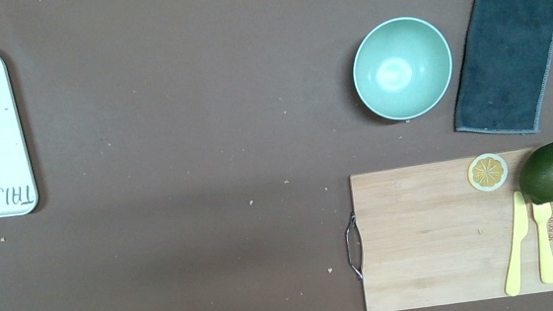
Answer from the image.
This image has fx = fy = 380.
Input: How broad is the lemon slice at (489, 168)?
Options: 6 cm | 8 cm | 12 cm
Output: 6 cm
